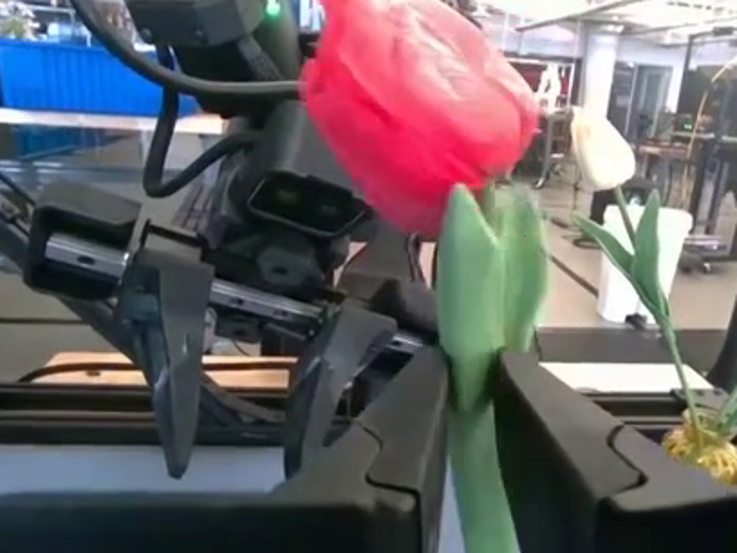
[INFO] range to pixel <6, 297>: 2.91 meters
[INFO] range to pixel <645, 74>: 4.01 meters
[INFO] range to pixel <239, 55>: 0.26 meters
